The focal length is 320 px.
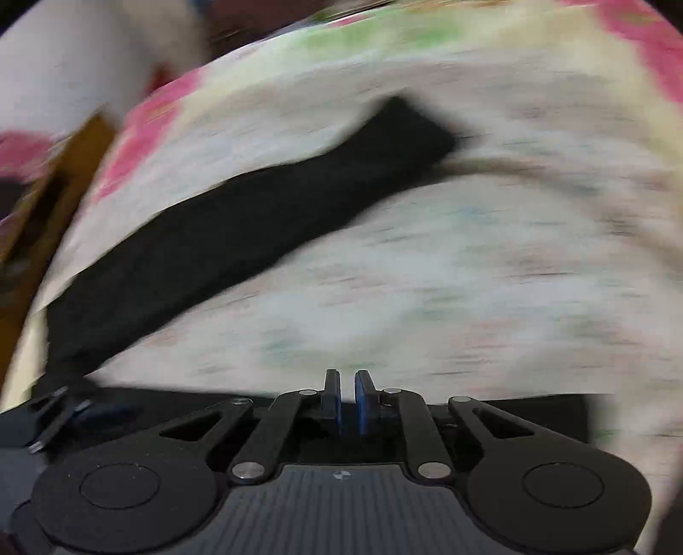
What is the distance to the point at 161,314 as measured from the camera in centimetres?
34.5

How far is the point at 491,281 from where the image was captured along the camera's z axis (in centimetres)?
23.7

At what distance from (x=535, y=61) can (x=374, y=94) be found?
0.855ft

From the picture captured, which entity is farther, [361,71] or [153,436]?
[361,71]

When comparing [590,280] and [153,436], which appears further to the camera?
[590,280]

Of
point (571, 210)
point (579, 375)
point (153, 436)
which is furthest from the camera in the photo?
point (571, 210)

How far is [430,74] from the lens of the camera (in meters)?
0.36

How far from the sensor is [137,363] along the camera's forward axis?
12.96 inches

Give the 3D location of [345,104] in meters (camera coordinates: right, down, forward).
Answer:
(0.001, -0.297, 0.420)

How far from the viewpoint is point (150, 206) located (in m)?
0.48

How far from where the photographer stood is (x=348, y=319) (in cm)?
26.9

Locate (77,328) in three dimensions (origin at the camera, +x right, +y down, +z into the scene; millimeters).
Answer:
(-474, 55, 411)

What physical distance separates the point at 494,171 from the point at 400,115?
132 mm

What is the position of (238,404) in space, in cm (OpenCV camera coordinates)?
(-3.0, 3.1, 8.3)

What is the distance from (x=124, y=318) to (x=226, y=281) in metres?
0.18

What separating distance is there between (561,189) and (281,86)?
0.49 meters

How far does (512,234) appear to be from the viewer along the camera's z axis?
9.97 inches

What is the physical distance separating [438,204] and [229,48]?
77.88 inches

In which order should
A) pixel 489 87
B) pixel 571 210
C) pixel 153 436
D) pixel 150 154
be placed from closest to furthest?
pixel 153 436 → pixel 571 210 → pixel 489 87 → pixel 150 154

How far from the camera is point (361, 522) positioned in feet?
0.14

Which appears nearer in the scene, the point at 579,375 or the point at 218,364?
the point at 579,375

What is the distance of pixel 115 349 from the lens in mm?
353

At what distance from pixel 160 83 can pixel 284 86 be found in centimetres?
209.3
